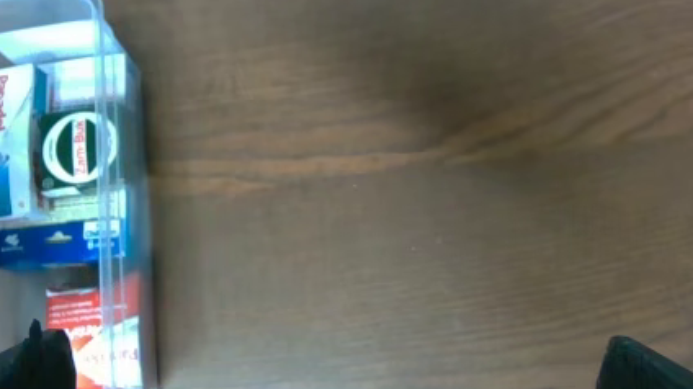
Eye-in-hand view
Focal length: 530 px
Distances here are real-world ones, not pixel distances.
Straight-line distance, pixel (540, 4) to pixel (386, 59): 148 mm.
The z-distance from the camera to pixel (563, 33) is 463 mm.
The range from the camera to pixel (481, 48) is 462 mm.
